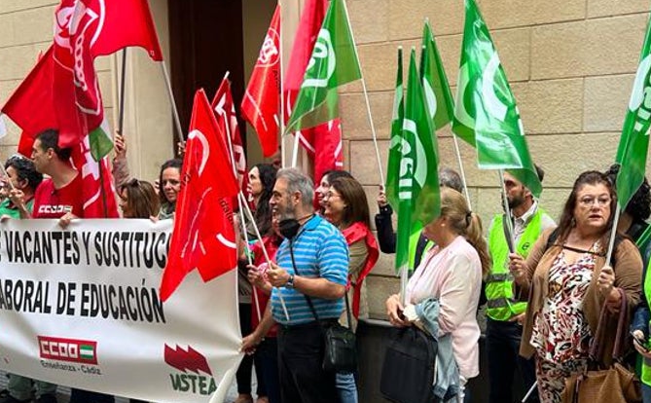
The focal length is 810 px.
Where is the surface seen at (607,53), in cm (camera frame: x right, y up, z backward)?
(189, 100, -529)

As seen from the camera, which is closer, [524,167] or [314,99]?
[524,167]

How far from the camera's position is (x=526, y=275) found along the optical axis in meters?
4.09

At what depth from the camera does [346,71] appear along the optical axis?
5.55 m

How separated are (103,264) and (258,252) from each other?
3.83 ft

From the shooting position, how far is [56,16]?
5764mm

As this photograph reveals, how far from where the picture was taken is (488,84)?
4.18 meters

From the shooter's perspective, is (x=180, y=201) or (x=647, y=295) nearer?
(x=647, y=295)

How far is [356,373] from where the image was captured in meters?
6.16

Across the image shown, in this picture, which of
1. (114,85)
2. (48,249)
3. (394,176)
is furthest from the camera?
(114,85)

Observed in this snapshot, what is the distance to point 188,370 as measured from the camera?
5416 mm

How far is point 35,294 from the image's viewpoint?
645cm

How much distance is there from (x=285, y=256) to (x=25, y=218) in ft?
9.25

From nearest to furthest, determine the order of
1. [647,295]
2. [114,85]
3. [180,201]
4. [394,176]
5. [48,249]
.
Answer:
[647,295]
[394,176]
[180,201]
[48,249]
[114,85]

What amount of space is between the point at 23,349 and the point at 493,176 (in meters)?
3.88

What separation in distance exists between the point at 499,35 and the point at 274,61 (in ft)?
6.16

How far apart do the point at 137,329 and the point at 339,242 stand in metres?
1.90

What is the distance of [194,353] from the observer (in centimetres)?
537

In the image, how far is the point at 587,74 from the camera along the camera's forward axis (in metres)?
5.39

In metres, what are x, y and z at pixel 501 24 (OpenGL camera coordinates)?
(1.29, 1.29, -5.85)

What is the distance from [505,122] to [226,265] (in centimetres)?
191

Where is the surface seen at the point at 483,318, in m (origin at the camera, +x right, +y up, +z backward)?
(1.13, -0.84, -5.67)

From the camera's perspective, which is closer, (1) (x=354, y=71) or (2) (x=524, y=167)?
(2) (x=524, y=167)
